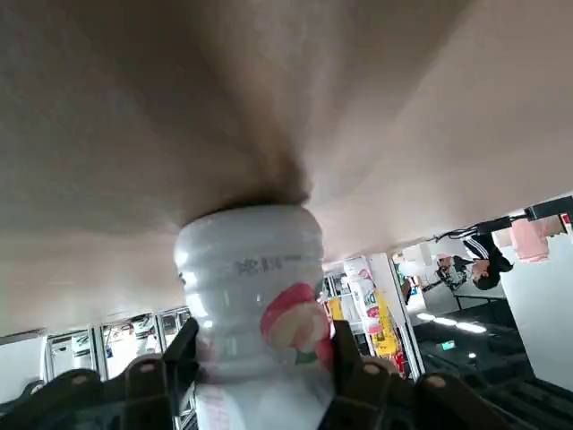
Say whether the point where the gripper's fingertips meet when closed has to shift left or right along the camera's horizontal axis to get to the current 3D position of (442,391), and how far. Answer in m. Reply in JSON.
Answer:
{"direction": "right", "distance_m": 0.050}

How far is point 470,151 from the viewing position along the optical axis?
133 millimetres

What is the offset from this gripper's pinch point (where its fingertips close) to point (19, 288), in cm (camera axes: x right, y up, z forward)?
(-13.9, 1.3, 3.3)

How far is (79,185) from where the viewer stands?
0.261 ft

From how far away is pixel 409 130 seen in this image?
9.6 cm

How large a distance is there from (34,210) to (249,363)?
0.07m

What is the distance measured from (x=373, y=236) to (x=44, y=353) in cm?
71.7

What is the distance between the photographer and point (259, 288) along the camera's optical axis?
11.2 centimetres

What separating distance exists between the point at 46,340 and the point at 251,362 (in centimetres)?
81.3

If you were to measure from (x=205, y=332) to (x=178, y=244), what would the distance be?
33mm

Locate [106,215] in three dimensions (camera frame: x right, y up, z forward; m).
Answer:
(-0.055, 0.001, 0.104)

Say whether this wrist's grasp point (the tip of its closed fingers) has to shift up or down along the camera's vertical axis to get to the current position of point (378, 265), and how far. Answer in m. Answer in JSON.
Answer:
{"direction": "down", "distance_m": 0.076}

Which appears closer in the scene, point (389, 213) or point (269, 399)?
point (269, 399)

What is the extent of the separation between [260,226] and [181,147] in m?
0.05

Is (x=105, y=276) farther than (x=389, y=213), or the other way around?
(x=389, y=213)

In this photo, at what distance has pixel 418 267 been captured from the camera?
1.12 metres

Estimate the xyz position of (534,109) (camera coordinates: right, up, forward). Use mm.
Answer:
(74, 33, 104)

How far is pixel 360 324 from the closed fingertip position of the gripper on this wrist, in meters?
0.85

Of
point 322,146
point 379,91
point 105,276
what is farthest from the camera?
point 105,276

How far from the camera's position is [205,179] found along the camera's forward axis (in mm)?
96

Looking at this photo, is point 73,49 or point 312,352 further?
point 312,352

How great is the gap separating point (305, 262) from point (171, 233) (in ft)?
0.20

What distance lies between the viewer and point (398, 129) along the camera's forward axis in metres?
0.09

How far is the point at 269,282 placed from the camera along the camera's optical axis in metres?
0.11

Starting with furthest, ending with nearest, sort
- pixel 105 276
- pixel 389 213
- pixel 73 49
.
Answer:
pixel 389 213 → pixel 105 276 → pixel 73 49

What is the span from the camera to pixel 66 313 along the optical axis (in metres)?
0.43

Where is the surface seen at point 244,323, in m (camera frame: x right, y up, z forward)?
(-0.014, -0.033, 0.111)
